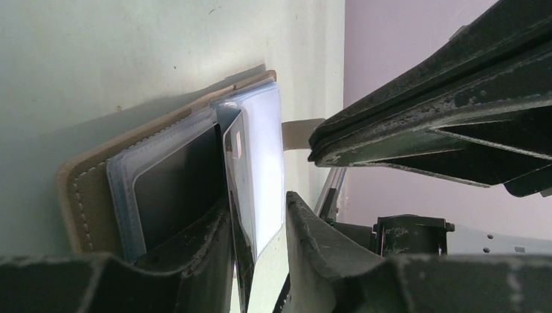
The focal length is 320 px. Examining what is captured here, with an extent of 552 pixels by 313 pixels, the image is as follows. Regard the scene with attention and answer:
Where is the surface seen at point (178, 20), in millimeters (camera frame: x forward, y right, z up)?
(117, -36, 51)

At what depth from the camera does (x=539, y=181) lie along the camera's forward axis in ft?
0.40

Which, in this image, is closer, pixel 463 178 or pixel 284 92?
pixel 463 178

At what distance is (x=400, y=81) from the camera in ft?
0.32

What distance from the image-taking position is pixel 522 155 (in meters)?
0.12

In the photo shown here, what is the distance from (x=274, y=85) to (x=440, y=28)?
490mm

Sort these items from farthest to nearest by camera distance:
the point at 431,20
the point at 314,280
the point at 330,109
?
1. the point at 431,20
2. the point at 330,109
3. the point at 314,280

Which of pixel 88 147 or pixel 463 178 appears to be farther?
pixel 463 178

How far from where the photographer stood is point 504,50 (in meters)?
0.09

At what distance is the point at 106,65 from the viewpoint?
0.289ft

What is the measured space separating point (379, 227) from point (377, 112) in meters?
0.34

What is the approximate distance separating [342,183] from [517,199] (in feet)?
1.11

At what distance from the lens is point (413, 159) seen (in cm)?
11.8

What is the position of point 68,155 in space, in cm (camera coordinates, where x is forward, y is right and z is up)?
(7.9, -5.3, 0.0)

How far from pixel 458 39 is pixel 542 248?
36.3cm

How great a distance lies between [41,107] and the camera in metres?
0.07

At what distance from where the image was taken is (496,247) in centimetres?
34.9

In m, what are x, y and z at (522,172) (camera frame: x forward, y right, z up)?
(0.122, 0.092, -0.006)

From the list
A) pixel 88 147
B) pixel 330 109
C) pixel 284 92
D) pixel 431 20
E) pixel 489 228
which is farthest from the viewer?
pixel 489 228

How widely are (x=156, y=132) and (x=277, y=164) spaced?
10.6 cm

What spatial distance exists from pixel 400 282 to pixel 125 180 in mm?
74

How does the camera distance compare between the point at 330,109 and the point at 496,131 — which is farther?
the point at 330,109

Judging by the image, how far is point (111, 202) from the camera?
3.29 inches
